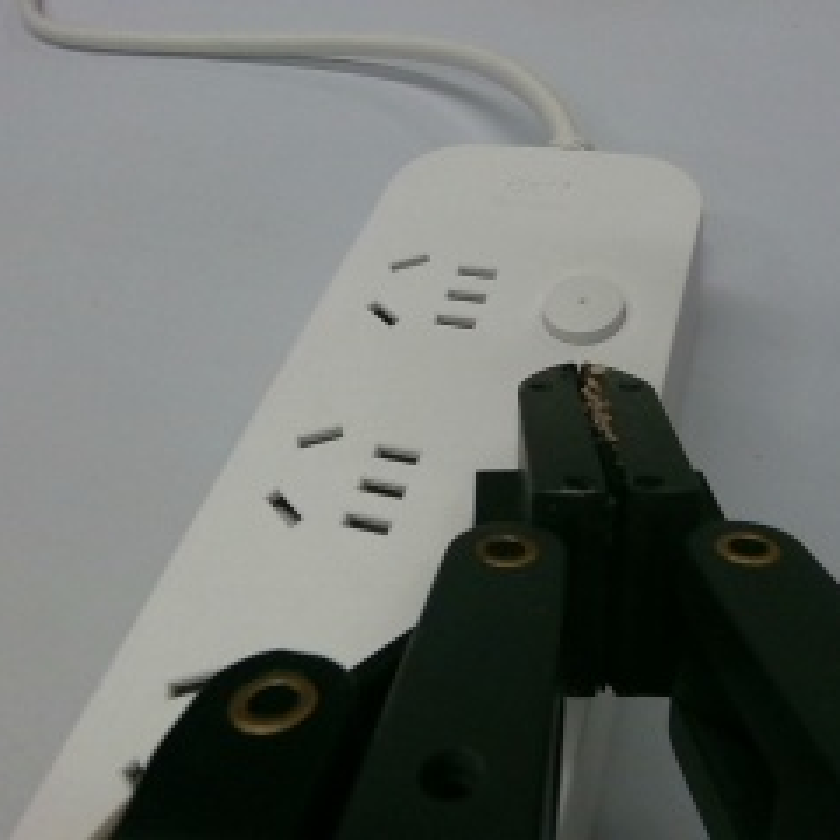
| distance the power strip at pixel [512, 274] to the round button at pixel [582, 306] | 17 millimetres |
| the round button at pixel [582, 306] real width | 14 millimetres |
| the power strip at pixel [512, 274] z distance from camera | 142 millimetres |
